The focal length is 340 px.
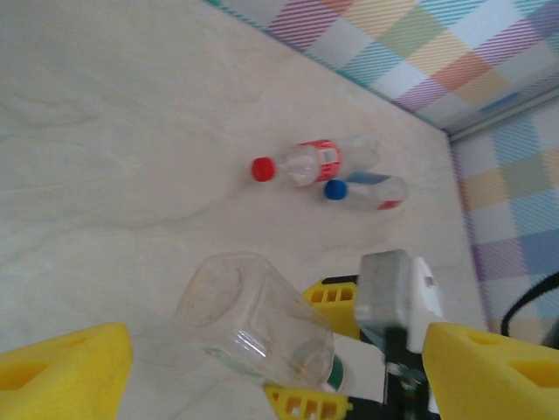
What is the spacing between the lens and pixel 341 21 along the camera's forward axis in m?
0.57

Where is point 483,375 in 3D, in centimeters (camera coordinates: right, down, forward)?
(4.2, 3.3, 6.8)

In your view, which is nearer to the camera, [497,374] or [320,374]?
[497,374]

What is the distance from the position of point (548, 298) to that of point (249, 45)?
30.24 inches

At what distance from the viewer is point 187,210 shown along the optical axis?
39.0 centimetres

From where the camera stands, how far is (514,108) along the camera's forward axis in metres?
0.79

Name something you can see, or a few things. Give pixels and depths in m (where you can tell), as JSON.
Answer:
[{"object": "blue-capped bottle", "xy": [367, 191], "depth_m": 0.530}, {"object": "clear bottle", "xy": [253, 319]}, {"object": "red-capped bottle", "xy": [306, 162], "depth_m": 0.450}]

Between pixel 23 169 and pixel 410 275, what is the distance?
331mm

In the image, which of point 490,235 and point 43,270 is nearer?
point 43,270

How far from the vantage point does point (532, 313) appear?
72.0cm

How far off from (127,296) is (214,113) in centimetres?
25.1

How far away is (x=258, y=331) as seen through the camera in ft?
0.63

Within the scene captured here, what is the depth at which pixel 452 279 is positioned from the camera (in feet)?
2.27

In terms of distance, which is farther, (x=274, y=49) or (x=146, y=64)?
(x=274, y=49)

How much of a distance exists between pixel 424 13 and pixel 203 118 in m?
0.42

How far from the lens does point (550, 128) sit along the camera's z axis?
750 mm

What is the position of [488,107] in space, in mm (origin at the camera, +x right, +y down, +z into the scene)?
(514, -249, 814)

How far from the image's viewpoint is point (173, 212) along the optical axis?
14.91 inches
